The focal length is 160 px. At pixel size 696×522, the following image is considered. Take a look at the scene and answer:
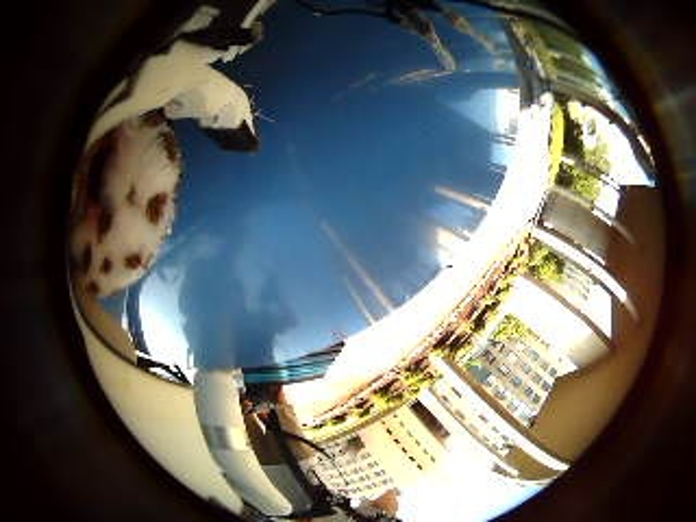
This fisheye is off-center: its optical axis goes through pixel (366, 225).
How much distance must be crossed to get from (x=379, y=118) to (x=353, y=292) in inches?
7.65

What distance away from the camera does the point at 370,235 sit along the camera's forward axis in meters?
0.177

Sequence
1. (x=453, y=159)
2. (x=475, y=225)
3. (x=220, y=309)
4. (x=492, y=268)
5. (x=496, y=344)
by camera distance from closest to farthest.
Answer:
(x=220, y=309) → (x=453, y=159) → (x=475, y=225) → (x=492, y=268) → (x=496, y=344)

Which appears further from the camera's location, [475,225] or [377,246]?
[475,225]

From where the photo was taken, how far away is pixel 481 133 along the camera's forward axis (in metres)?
0.203

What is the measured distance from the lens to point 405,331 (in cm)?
251.8

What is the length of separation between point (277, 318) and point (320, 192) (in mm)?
146

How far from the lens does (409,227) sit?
0.675 feet

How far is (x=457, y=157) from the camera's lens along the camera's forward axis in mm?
196

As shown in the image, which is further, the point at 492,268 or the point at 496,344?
the point at 496,344

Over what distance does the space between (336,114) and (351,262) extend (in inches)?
5.59

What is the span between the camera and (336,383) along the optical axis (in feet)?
7.596

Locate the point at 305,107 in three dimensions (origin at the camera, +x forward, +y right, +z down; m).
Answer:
(0.091, -0.041, -0.093)

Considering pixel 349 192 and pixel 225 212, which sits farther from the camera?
pixel 349 192

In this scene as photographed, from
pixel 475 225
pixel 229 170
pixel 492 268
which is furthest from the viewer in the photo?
pixel 492 268

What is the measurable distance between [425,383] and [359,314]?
266.56 inches

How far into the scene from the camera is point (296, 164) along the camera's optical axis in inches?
4.27

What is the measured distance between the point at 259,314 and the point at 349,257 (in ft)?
0.379

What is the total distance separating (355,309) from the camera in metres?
0.227

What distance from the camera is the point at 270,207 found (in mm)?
112

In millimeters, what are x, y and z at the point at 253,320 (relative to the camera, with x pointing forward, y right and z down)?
(145, -120, 88)

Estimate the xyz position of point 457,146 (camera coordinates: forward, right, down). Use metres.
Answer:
(0.187, 0.129, -0.128)

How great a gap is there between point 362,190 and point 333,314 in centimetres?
16.1
